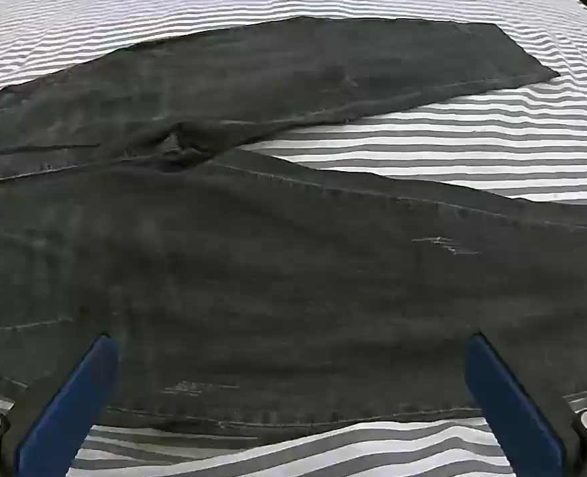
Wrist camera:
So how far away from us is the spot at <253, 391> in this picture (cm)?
Approximately 26.2 centimetres.
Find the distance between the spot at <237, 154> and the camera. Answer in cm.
Approximately 35.3 centimetres.
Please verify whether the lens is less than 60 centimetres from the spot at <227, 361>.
Yep
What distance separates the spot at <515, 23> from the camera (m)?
Depth: 0.540 metres.
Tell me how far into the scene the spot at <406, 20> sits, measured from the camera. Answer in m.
0.513 metres or so.
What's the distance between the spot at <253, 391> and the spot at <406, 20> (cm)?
It comes to 51.6 centimetres.
